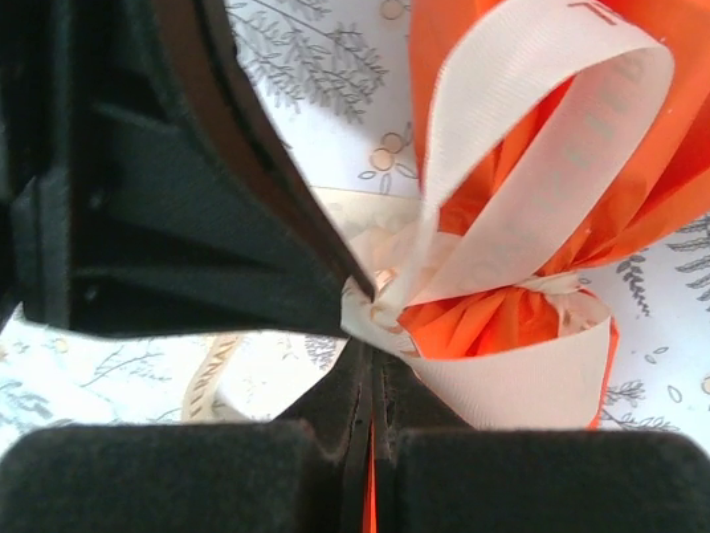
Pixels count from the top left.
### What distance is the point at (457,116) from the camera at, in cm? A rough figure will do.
Around 11 centimeters.

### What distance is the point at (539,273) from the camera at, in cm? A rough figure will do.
Around 17 centimeters.

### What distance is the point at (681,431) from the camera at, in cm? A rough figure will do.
Around 21 centimeters.

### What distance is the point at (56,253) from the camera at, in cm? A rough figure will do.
Around 11 centimeters.

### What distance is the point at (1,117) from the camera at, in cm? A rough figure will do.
Around 8 centimeters.

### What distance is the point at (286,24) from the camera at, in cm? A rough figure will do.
Around 22 centimeters.

